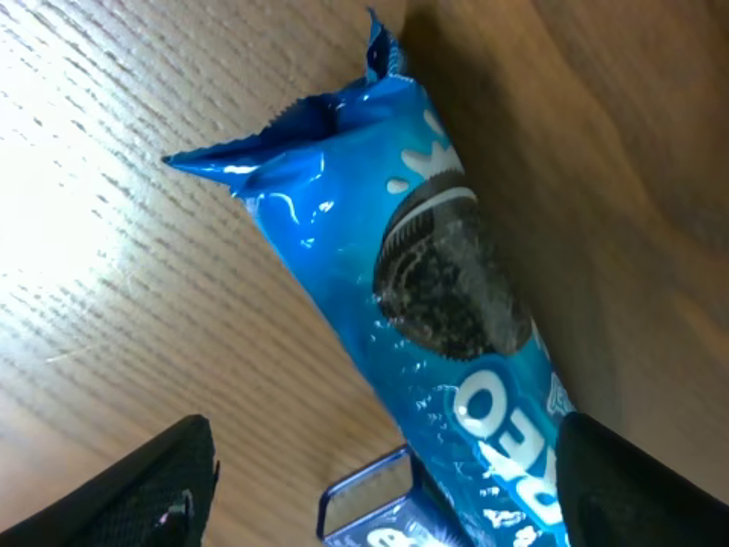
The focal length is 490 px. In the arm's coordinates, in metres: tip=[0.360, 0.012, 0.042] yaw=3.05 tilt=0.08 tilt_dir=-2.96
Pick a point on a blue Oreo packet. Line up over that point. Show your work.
Blue Oreo packet: pixel (445, 304)
Where the gripper would land: (371, 398)
Offset right in the picture: about 0.014 m
Offset up in the picture: about 0.025 m
Picture right, in the arm's axes = (cos(yaw), sin(yaw)) = (cos(3.05), sin(3.05)) = (-0.996, 0.091)
Picture up, in the arm's axes = (-sin(yaw), cos(yaw)) = (-0.091, -0.996)
Move = offset right * picture right + offset up * picture up = 0.014 * (-0.996, 0.091) + 0.025 * (-0.091, -0.996) = (-0.016, -0.024) m
New position = tip + move = (0.360, 0.012) + (-0.016, -0.024) = (0.344, -0.012) m
Distance to move = sqrt((-0.016)^2 + (-0.024)^2) = 0.029 m
Lined up before moving (within 0.02 m)? 0.029 >= 0.02, so no
